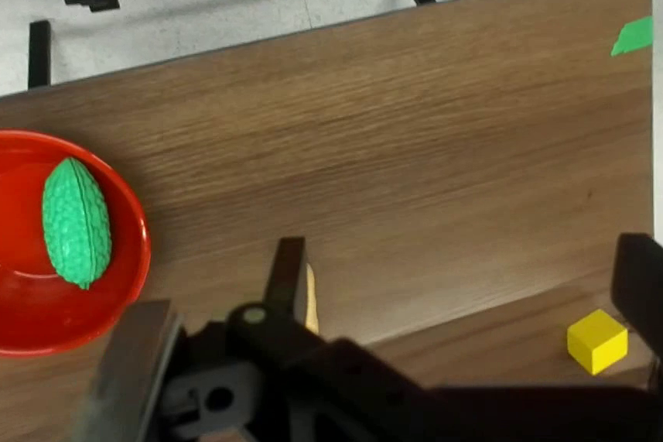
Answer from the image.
Length of the green bumpy toy (longest side)?
Answer: 9.4 centimeters
How far does the camera sit from the green bumpy toy?
Answer: 38.0 centimeters
